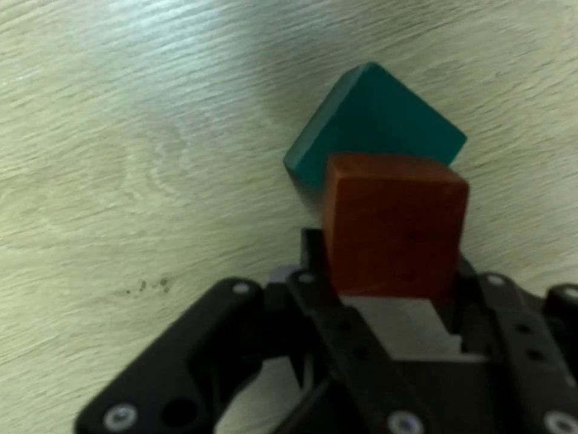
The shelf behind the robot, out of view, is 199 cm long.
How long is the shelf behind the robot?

The shelf behind the robot is 199 cm long.

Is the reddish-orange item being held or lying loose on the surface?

Being held

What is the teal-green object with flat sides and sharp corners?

A block

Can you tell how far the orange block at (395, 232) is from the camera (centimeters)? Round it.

approximately 14 centimeters

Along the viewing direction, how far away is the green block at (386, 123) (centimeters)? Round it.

approximately 17 centimeters

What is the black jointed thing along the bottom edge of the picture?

A robot gripper

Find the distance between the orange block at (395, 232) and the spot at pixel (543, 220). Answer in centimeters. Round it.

approximately 15 centimeters

